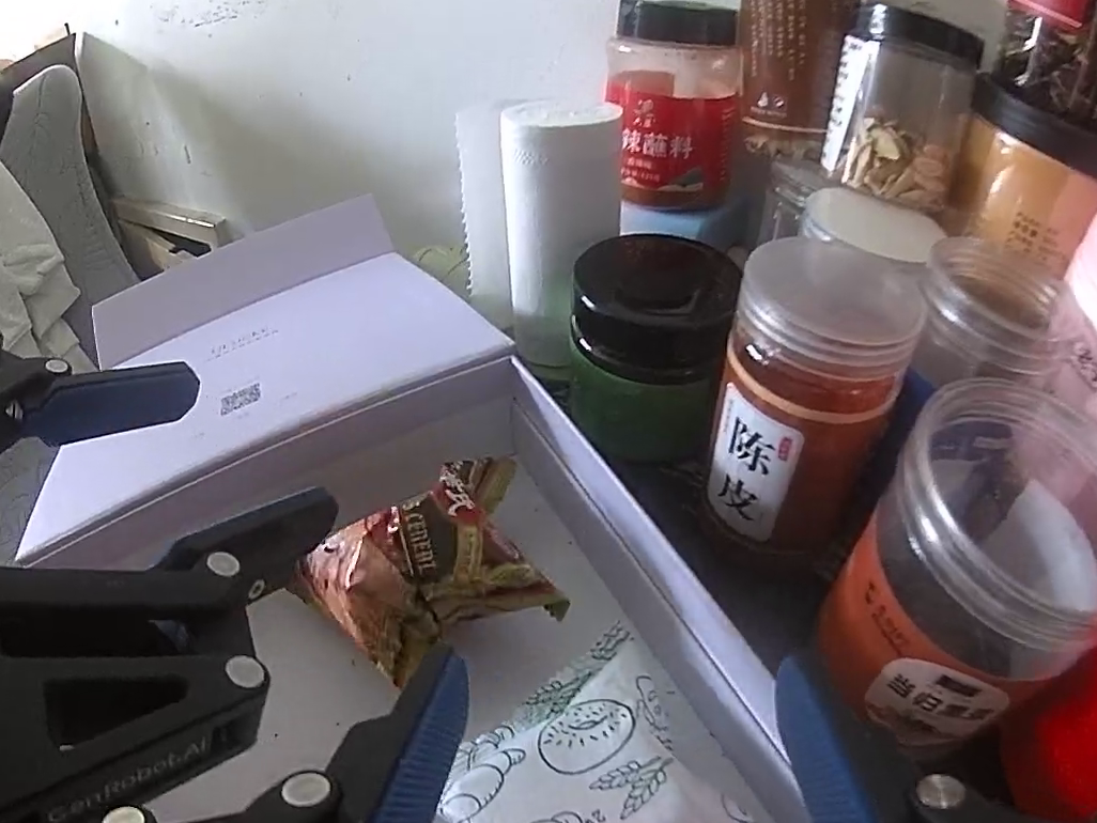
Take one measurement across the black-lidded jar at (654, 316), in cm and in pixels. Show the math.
True size ≈ 10.1 cm
Opposite edges: (646, 461), (660, 236)
Size in pixels = √((660 − 646)² + (461 − 236)²) = 225 px
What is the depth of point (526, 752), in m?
0.176
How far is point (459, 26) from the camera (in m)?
0.359
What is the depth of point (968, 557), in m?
0.147
